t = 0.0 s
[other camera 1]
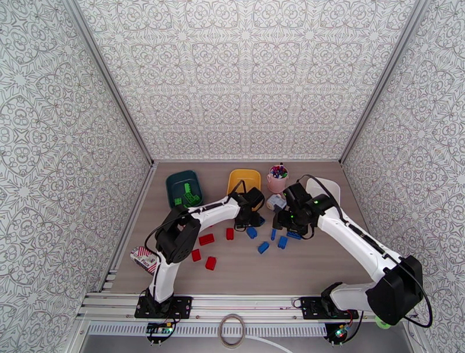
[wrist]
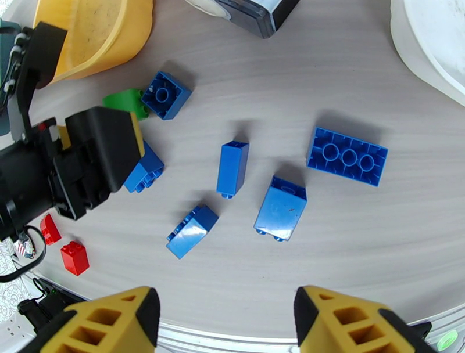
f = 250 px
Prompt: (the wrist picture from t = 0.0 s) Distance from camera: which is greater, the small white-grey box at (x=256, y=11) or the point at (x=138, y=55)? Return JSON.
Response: {"value": "point at (x=138, y=55)"}

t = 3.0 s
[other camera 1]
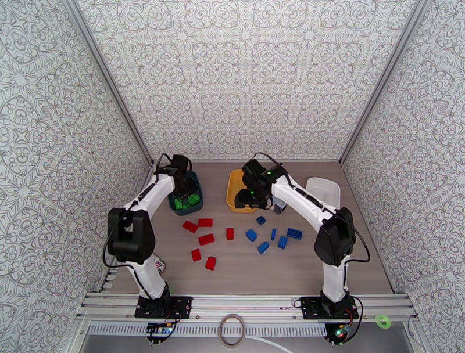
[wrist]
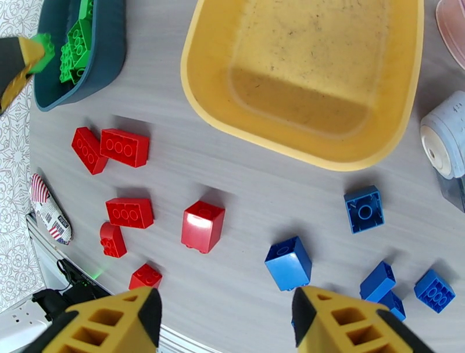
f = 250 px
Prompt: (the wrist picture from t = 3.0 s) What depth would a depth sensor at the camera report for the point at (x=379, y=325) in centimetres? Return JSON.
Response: {"value_cm": 5.2}

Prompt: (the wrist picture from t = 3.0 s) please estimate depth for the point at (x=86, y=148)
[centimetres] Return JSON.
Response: {"value_cm": 28.0}

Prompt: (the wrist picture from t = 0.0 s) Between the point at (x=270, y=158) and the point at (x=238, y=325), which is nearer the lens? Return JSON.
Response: {"value": "point at (x=270, y=158)"}

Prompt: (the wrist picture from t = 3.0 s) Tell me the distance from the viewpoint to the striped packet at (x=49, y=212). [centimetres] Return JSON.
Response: {"value_cm": 35.6}

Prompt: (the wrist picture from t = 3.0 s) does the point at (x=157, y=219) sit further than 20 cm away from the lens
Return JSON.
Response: {"value": true}

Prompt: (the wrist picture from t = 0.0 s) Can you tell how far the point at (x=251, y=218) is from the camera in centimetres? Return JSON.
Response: {"value_cm": 22.6}

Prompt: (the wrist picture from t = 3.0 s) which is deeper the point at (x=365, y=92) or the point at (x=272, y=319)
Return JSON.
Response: {"value": "point at (x=272, y=319)"}

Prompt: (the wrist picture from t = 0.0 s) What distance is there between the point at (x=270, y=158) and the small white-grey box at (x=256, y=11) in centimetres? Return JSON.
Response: {"value_cm": 12.1}

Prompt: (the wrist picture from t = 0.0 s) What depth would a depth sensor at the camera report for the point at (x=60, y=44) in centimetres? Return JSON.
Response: {"value_cm": 12.2}

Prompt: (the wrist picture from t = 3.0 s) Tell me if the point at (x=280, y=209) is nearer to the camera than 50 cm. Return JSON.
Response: {"value": true}

